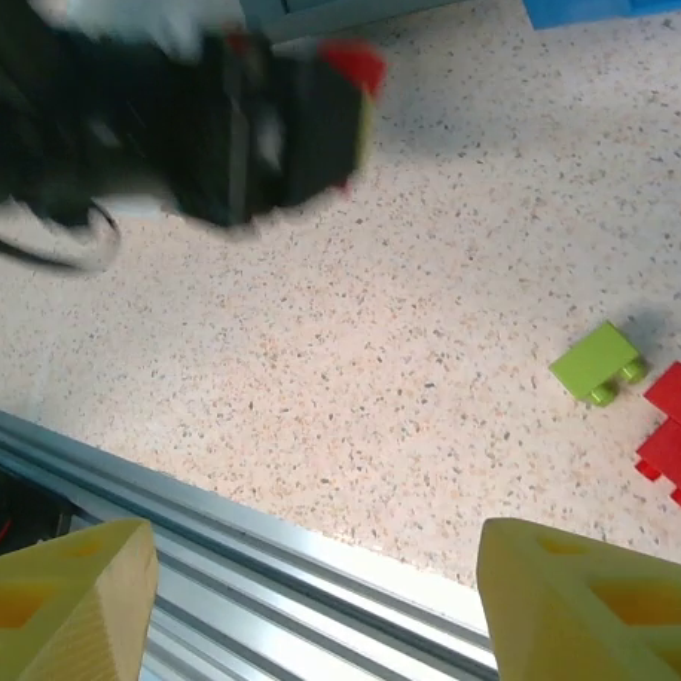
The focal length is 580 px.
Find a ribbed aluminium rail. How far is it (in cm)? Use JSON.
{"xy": [275, 518], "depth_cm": 35.9}
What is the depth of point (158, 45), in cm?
19.3
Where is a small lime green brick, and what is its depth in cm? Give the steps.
Pixel: (596, 363)
Opposite edges: (569, 391), (632, 342)
Size in the image = sqrt((632 - 569)^2 + (391 - 342)^2) = 80 px
Real size: about 3.2 cm
Distance = focal length * real size / size in the image = 580 * 3.2 / 80 = 23.2 cm
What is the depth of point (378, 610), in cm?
31.4
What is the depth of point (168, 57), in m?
0.190
